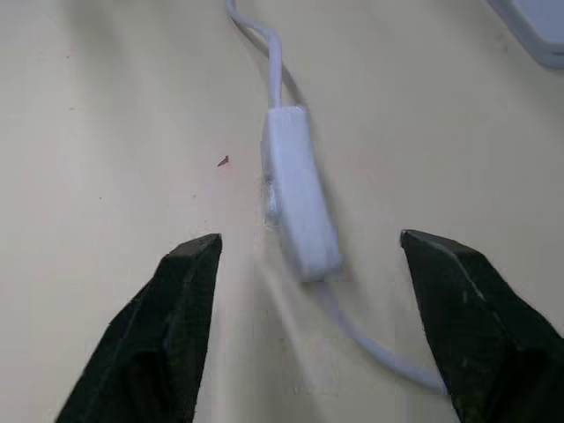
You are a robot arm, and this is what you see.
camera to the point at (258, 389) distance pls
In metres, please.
0.115
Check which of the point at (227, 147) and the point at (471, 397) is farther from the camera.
point at (227, 147)
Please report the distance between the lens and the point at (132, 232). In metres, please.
0.143
